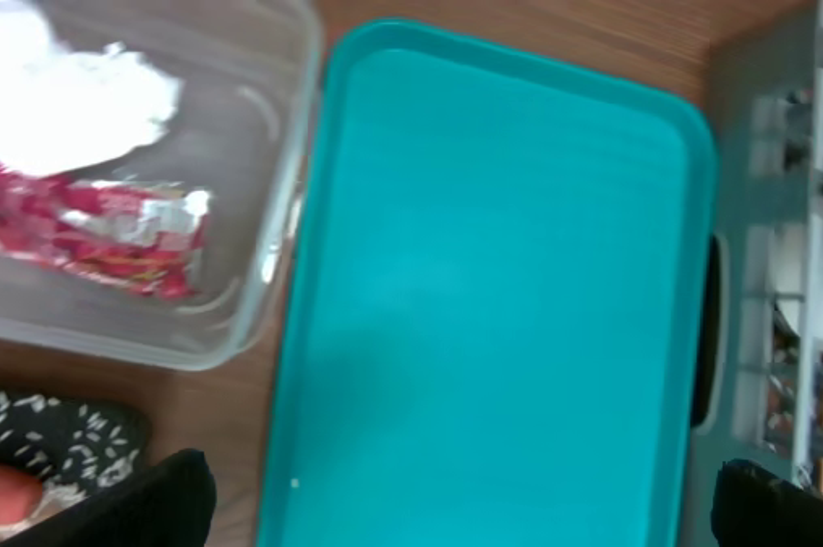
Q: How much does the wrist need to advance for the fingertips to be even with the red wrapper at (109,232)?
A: Approx. 8.4 in.
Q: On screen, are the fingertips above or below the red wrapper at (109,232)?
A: Below.
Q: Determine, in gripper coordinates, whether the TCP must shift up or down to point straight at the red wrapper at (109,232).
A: Down.
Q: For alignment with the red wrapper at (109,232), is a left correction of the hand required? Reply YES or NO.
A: YES
